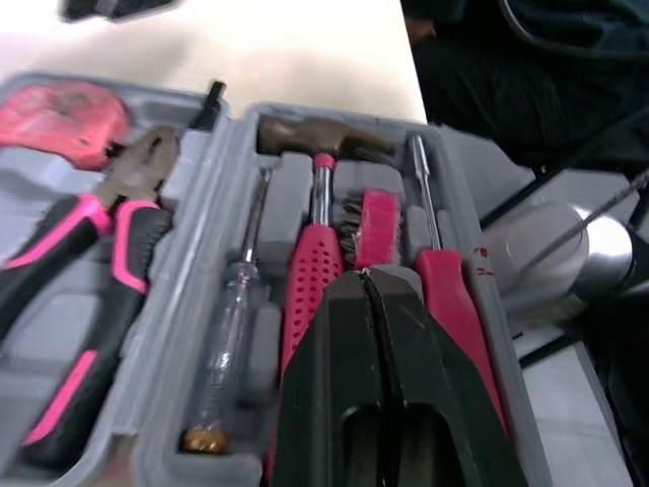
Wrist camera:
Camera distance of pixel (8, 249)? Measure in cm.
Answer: 14.2
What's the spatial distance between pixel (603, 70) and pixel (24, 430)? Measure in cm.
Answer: 98.3
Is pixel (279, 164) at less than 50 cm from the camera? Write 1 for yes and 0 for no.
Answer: 1
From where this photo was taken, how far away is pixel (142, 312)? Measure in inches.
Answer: 5.2
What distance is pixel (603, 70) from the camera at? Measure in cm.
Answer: 75.8
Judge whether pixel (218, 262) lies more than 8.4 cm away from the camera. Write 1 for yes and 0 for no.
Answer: 1
